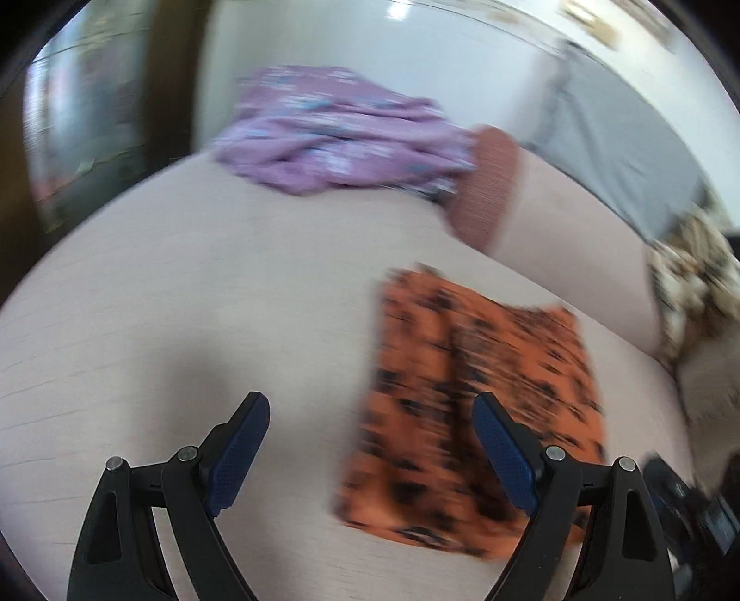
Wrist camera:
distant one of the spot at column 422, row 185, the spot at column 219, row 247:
the spot at column 422, row 185
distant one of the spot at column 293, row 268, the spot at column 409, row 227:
the spot at column 409, row 227
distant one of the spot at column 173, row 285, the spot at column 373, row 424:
the spot at column 173, row 285
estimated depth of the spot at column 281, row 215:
34.7 centimeters
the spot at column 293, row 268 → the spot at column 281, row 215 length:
10.9 centimeters
